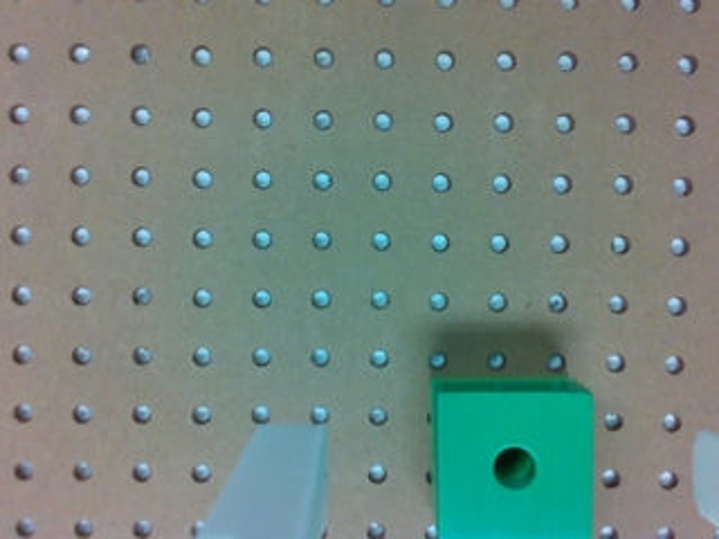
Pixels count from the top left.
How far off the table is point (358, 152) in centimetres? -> 0.0 cm
